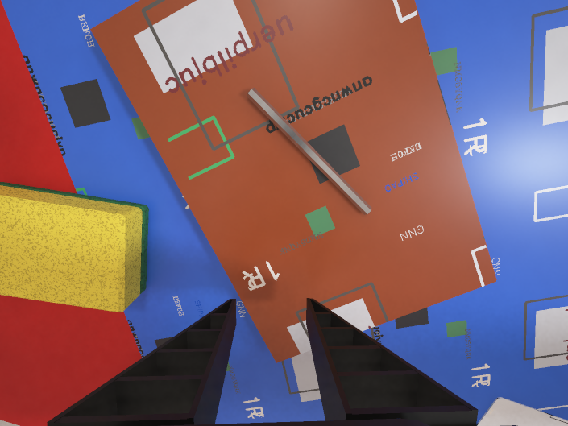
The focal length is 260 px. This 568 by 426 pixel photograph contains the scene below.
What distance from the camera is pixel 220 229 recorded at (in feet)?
0.473

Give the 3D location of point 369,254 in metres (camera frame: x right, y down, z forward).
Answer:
(0.047, 0.023, 0.146)

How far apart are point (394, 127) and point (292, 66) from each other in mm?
58

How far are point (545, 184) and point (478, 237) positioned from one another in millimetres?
49

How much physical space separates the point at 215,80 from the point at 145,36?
3.6cm

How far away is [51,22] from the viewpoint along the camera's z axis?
0.130 m

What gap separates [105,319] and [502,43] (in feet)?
0.894

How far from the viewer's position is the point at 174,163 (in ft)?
0.446

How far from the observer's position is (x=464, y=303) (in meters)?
0.163

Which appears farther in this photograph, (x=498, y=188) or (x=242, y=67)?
(x=498, y=188)

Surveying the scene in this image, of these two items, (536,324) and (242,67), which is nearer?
(242,67)

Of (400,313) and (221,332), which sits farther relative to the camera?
(400,313)

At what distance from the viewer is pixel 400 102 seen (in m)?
0.127

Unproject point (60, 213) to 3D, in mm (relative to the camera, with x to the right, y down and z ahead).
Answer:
(-108, 0, 127)

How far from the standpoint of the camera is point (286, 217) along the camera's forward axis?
0.465ft

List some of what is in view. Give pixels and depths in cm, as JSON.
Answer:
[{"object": "sponge", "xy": [68, 247], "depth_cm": 13.1}, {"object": "book", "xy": [265, 183], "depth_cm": 13.8}]

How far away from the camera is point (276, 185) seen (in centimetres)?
13.8

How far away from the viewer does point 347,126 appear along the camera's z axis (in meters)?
0.130
